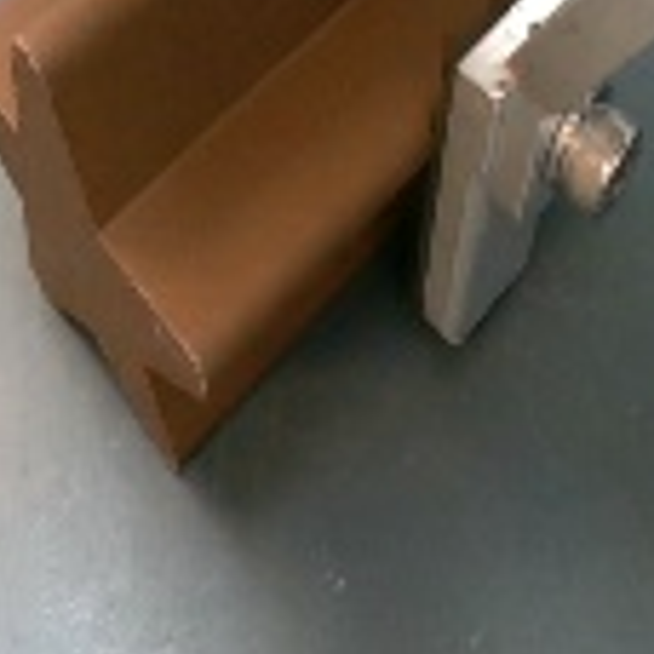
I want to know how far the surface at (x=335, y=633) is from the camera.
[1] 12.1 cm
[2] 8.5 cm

[1]

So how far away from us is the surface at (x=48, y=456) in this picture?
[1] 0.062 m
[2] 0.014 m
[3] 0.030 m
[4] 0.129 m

[4]

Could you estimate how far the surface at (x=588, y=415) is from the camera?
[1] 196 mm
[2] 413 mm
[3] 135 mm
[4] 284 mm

[3]

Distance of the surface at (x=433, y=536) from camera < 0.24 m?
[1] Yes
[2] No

[1]

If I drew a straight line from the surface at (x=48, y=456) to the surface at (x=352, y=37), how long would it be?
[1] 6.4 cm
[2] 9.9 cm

[1]

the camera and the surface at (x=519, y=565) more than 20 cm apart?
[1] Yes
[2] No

[2]

